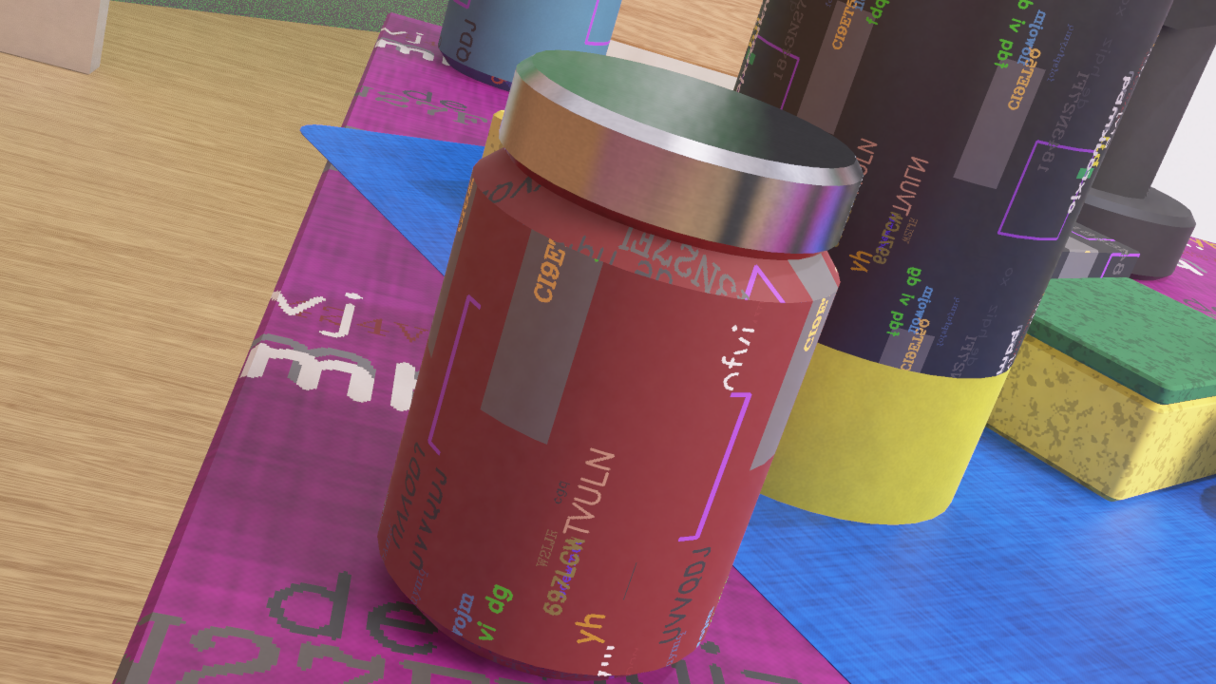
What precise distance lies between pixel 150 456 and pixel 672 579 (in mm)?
1590

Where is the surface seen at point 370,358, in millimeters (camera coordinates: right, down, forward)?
(-57, 4, 319)

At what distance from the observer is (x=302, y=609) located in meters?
0.222

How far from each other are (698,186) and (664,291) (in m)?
0.016

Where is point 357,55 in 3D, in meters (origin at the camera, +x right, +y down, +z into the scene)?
(-0.783, -0.896, 4.146)

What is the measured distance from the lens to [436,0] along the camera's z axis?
4.685 m

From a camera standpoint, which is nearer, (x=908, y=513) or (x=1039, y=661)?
(x=1039, y=661)

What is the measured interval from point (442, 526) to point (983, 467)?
203 millimetres

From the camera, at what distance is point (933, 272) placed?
0.951ft

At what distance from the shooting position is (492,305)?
0.667ft

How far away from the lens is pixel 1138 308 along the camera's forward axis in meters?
0.434

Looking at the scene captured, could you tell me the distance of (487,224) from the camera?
0.669ft

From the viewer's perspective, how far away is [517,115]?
0.203 m

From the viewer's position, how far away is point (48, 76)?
118.97 inches

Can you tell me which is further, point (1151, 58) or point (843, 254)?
point (1151, 58)

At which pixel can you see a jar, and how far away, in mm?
(612,364), 196 mm

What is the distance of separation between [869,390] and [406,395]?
106 mm

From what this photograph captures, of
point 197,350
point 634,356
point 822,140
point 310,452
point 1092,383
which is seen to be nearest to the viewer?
point 634,356
